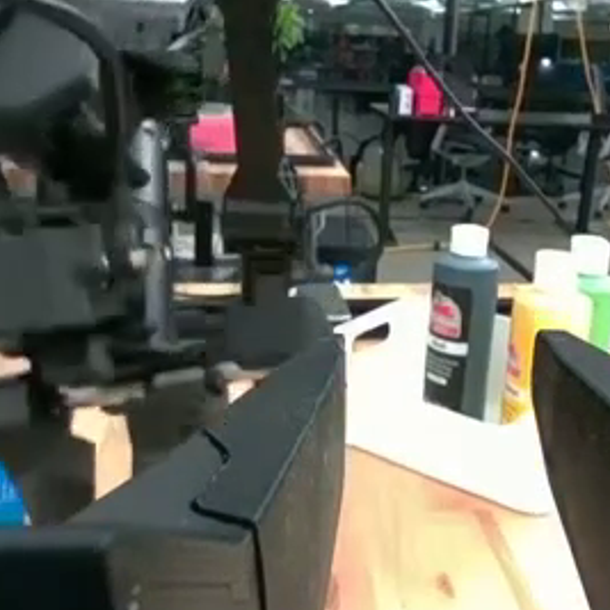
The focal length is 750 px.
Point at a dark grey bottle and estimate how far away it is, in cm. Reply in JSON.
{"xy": [467, 273], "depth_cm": 53.7}
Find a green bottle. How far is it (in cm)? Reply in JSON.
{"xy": [588, 247], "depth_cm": 51.5}
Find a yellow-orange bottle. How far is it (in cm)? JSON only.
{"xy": [554, 307], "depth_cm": 45.8}
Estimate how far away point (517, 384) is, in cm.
47.1
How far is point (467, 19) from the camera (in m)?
4.59
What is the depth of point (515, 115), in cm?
453.3
